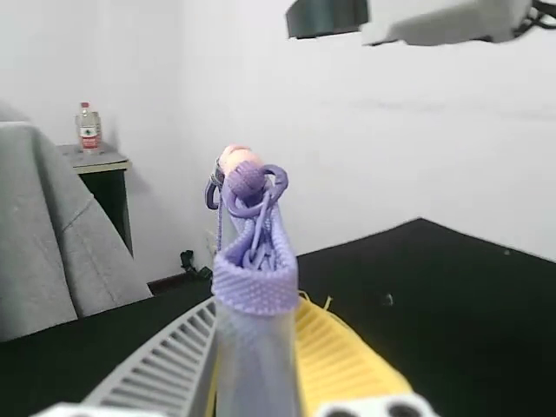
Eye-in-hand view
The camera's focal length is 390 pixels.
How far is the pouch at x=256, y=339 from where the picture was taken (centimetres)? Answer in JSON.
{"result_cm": 10.1}
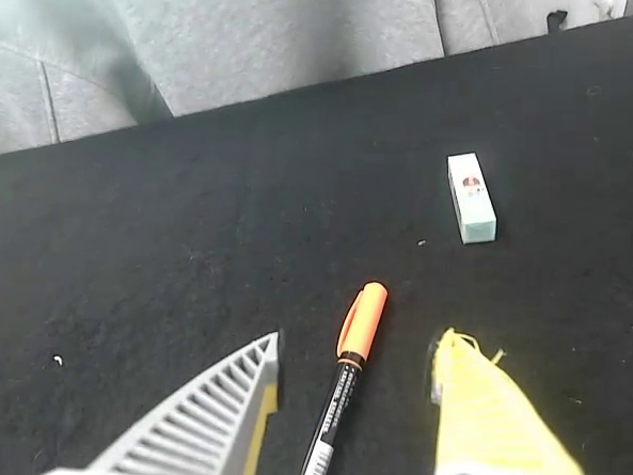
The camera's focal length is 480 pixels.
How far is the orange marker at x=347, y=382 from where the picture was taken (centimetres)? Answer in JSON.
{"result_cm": 21.5}
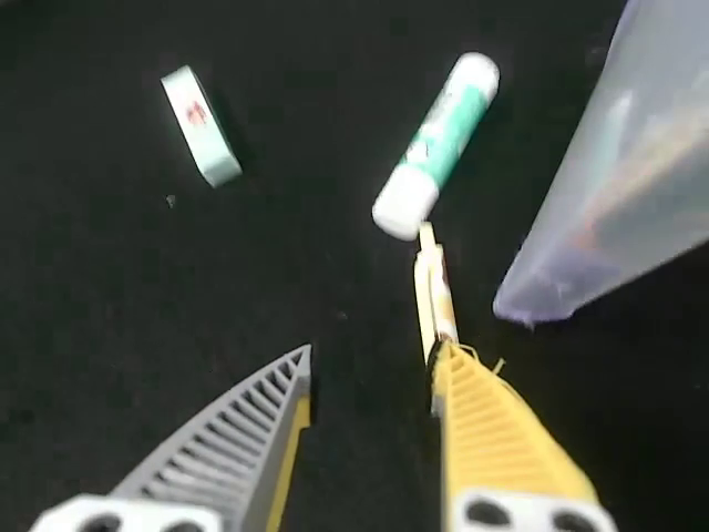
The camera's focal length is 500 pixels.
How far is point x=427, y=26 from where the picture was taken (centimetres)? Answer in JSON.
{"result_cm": 26.0}
